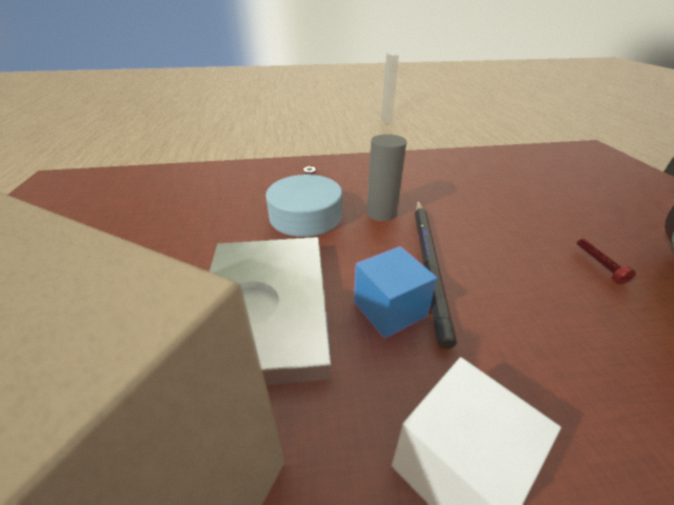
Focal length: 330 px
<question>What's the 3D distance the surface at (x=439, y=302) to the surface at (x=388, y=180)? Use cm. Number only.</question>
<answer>10</answer>
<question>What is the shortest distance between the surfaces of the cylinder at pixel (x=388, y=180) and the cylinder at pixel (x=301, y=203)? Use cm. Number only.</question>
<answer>2</answer>
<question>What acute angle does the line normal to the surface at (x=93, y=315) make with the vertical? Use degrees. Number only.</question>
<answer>0</answer>
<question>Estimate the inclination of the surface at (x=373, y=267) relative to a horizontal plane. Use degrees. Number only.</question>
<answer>0</answer>
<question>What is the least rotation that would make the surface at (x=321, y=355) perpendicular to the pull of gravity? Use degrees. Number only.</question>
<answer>0</answer>
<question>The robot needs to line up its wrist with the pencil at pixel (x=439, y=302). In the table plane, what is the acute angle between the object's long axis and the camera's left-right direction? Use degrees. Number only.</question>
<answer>85</answer>
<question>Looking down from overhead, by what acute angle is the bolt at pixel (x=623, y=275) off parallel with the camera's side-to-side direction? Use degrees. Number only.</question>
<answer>79</answer>
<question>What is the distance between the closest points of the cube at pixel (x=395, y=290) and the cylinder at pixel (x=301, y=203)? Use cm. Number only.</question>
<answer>7</answer>
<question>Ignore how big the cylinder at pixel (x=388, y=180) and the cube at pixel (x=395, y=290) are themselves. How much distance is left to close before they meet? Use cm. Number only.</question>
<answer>7</answer>
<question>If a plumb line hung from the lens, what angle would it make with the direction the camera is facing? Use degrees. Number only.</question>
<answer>51</answer>
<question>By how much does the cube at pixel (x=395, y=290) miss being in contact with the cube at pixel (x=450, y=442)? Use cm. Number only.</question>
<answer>4</answer>
